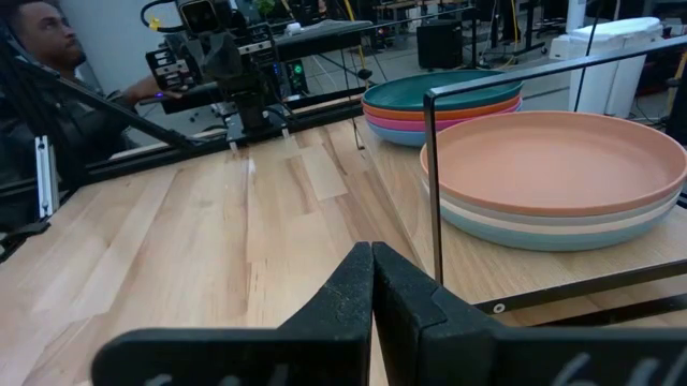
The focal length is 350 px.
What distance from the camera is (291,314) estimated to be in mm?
296

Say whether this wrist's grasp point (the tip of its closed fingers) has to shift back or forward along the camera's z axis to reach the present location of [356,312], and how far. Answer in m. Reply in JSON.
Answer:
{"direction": "back", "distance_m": 0.046}

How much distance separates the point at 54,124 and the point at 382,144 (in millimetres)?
594

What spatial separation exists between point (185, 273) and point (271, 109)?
460mm

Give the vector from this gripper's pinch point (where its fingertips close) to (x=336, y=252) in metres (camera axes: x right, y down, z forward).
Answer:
(-0.016, 0.040, 0.249)

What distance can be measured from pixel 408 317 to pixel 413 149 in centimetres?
37.7

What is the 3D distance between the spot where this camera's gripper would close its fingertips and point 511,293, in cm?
14.9

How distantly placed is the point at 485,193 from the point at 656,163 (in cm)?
12.3

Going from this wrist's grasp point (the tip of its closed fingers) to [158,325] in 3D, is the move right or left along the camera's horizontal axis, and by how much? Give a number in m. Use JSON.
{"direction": "left", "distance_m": 0.177}

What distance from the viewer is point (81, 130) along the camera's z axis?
2.276ft

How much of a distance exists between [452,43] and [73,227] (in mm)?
4241

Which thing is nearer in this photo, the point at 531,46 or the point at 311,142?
the point at 311,142

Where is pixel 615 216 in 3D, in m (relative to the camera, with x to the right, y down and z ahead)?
(0.167, 0.013, 0.210)

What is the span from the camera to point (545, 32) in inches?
171.51

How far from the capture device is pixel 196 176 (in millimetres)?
613

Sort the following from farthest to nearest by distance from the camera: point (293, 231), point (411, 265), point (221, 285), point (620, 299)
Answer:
point (293, 231) > point (221, 285) > point (620, 299) > point (411, 265)

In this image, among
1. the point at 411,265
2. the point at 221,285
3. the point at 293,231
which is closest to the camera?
the point at 411,265

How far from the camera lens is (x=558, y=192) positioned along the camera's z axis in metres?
0.274

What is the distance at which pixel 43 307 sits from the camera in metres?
0.368

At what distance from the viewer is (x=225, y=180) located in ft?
1.870

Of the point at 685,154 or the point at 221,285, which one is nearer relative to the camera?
the point at 685,154

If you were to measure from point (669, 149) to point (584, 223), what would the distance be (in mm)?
114

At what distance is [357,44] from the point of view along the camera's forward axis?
3.821 feet

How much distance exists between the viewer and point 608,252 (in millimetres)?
228

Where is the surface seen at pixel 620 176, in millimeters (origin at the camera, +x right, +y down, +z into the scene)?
(217, -15, 269)

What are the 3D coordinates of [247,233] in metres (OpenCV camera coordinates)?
(-0.114, 0.045, 0.420)

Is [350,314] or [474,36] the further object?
[474,36]
